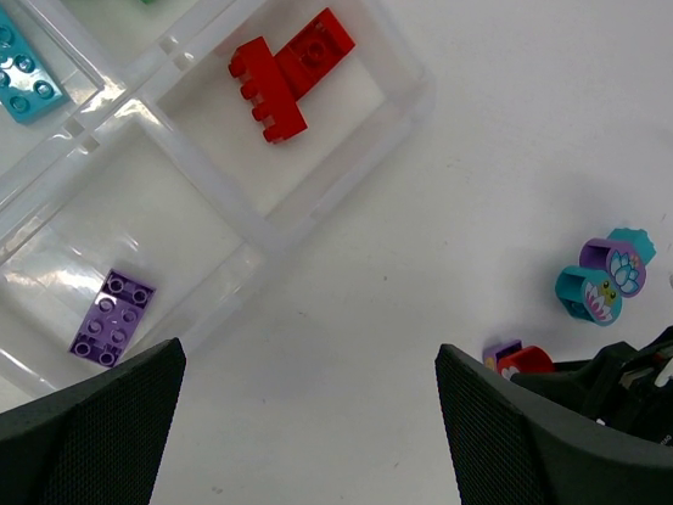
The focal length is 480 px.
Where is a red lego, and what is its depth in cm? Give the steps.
Pixel: (292, 73)
Endpoints: (286, 78), (342, 25)
Apparent size = sqrt((342 - 286)^2 + (78 - 25)^2) = 77 px
Real size: about 5.5 cm
Depth = focal length * real size / apparent size = 480 * 5.5 / 77 = 34.3 cm
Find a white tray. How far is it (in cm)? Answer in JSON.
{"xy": [262, 247], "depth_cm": 27.9}
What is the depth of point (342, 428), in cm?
41.7
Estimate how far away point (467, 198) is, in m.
0.415
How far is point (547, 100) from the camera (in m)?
0.422
